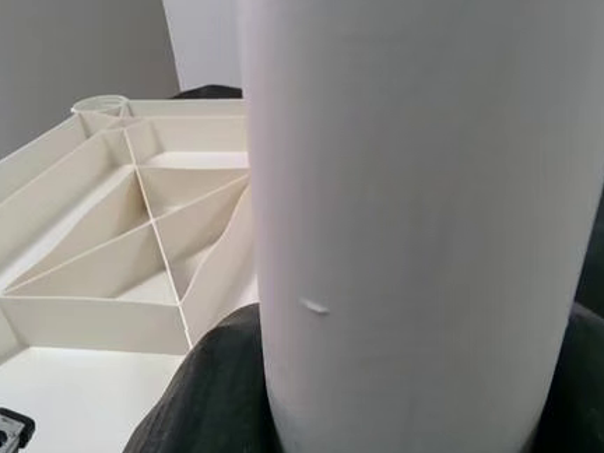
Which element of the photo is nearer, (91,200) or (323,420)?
(323,420)

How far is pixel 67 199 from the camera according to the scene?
1.615 ft

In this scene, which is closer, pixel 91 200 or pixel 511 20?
pixel 511 20

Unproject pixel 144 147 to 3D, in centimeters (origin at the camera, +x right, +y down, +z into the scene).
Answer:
(-15.2, -7.6, 56.5)

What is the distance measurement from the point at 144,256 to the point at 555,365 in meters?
0.342

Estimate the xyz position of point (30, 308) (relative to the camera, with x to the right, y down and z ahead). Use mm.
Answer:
(-152, 46, 325)

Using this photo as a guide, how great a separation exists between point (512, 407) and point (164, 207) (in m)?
0.423

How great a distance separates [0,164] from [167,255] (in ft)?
0.724

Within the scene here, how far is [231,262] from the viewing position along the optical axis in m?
0.362

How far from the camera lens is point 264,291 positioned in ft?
0.198

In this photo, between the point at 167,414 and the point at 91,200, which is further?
the point at 91,200

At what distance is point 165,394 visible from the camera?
66 millimetres

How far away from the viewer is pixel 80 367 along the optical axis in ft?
1.012

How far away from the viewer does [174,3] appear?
79.4 cm

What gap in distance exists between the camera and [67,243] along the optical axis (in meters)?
0.390

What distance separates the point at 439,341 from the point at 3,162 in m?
0.535

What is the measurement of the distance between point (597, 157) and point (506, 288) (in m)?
0.017

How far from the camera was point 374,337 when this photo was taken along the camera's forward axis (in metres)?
0.053

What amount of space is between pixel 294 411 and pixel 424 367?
0.053ft

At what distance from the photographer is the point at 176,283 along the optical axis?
372 millimetres

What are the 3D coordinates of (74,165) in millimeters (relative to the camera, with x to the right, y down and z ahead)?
(-203, -54, 525)
